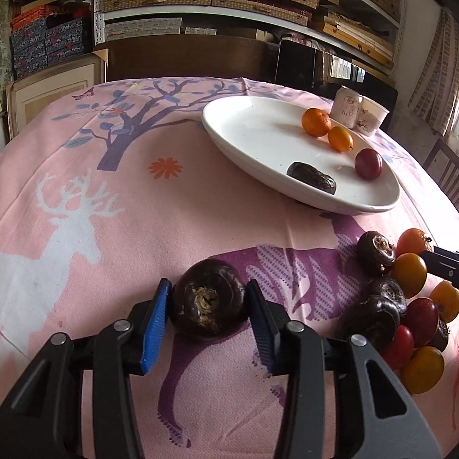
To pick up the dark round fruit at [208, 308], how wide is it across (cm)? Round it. Somewhere near 4 cm.
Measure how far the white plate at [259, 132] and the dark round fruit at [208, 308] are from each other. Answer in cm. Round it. It comes to 23 cm.
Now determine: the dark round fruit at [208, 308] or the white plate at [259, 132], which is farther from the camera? I think the white plate.
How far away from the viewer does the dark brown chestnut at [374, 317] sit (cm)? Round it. The camera is 9 cm from the dark brown chestnut at [374, 317].
